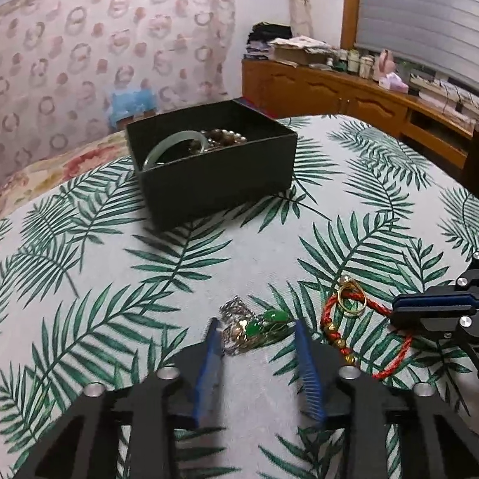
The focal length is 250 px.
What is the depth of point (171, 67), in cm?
145.1
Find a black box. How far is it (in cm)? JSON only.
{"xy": [187, 188], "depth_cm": 17.1}
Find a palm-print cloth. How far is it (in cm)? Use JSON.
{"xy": [70, 294], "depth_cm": 14.8}
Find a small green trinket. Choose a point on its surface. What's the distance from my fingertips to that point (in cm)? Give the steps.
Where the fingertips would meet: pixel (258, 327), depth ≈ 13.1 cm
Small green trinket: pixel (274, 316), depth ≈ 13.7 cm
Forward = object depth - fingertip depth = 13.7 - 13.1 = 0.6 cm
Right of the fingertips ≈ 0.9 cm
Down from the fingertips ≈ -0.5 cm
Straight-line distance = √(forward² + right² + down²) = √(0.6² + 0.9² + (-0.5)²) = 1.2 cm
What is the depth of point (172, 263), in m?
0.170
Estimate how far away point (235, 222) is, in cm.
19.8
